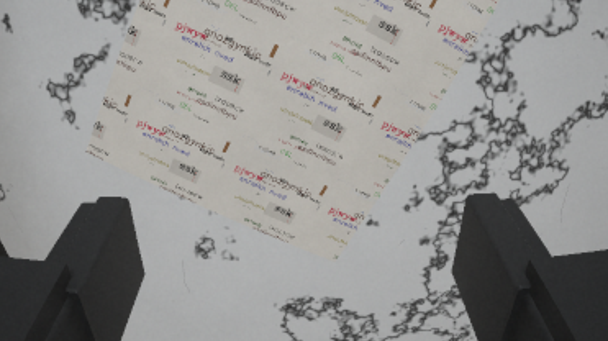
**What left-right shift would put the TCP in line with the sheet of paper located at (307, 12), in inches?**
Right by 0.3 inches

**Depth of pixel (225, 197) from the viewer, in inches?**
14.2 inches

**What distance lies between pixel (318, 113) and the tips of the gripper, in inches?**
8.9 inches

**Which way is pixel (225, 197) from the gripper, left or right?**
Left

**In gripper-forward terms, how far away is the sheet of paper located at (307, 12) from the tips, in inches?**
8.7 inches

